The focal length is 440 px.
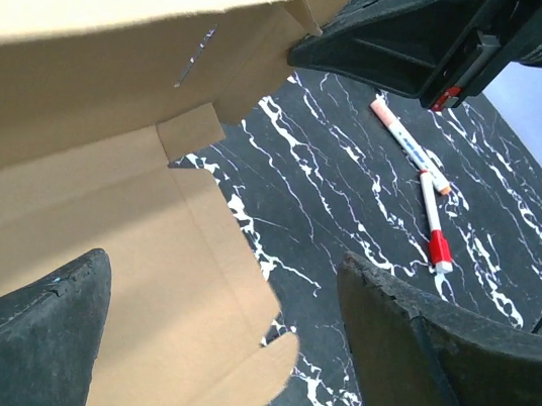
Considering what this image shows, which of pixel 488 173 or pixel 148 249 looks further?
pixel 488 173

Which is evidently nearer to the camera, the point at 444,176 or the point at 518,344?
the point at 518,344

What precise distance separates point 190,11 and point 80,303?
0.349ft

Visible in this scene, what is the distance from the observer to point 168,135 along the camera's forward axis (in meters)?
0.278

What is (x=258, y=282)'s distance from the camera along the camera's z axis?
302 millimetres

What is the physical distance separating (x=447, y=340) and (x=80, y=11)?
13.1 cm

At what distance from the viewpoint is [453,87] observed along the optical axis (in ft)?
0.814

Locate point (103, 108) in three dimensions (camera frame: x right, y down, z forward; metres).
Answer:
(-0.081, -0.046, 0.205)

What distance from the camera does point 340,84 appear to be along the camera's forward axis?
476 mm

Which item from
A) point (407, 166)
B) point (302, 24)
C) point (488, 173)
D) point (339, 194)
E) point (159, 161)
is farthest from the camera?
point (488, 173)

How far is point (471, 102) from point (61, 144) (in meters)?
0.565

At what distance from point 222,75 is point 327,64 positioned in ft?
0.198

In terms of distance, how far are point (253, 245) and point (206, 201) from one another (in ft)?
0.158

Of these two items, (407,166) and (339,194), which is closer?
(339,194)

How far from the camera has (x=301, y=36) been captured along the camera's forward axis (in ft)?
0.807

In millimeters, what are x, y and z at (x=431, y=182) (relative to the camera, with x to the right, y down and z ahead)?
(163, -21, 465)

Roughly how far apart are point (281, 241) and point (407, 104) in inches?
11.18

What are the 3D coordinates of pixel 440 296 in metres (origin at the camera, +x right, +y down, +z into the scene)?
(0.151, 0.084, 0.405)

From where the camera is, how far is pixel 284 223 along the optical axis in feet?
1.131

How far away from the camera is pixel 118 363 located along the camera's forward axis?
224 mm

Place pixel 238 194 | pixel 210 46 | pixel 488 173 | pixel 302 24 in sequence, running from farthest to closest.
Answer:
pixel 488 173
pixel 238 194
pixel 302 24
pixel 210 46

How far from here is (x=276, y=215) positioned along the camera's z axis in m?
0.344

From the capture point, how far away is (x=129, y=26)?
14.0 centimetres
